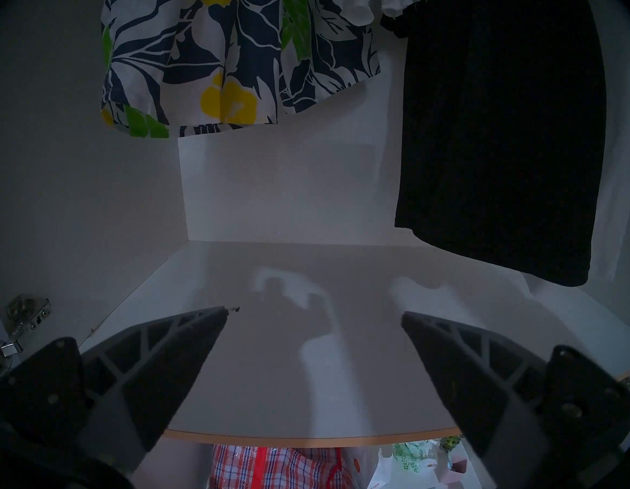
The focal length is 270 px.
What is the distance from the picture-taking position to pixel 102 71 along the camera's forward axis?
358mm

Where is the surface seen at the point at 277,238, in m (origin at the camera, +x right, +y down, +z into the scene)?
(-0.105, -0.016, 0.755)

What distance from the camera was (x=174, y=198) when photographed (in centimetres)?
65.4

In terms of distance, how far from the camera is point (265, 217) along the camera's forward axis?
72.8cm

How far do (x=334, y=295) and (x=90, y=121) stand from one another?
526 mm

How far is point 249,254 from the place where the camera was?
2.240 ft

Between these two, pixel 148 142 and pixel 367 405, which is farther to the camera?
pixel 148 142

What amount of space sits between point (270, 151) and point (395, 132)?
0.320 meters

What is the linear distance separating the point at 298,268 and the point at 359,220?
23.3cm

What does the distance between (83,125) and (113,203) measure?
0.146 m

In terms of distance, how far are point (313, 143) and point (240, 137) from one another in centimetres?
18.5

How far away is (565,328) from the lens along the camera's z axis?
0.405m

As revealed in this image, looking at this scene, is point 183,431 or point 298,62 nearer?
point 183,431

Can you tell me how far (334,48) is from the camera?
17.25 inches

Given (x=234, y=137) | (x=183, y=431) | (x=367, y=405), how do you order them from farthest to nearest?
(x=234, y=137) → (x=367, y=405) → (x=183, y=431)

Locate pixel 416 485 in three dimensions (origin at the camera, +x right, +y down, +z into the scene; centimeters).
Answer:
(38.1, 90.9, 83.3)

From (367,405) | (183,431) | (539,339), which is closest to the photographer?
(183,431)

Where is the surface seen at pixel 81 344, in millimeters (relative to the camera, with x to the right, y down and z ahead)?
(-379, 162, 362)

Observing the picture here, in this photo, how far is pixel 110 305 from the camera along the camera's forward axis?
1.432 ft

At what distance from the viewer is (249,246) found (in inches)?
28.71

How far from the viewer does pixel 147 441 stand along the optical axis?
60mm

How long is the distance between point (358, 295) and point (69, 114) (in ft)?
1.894

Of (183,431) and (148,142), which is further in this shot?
(148,142)
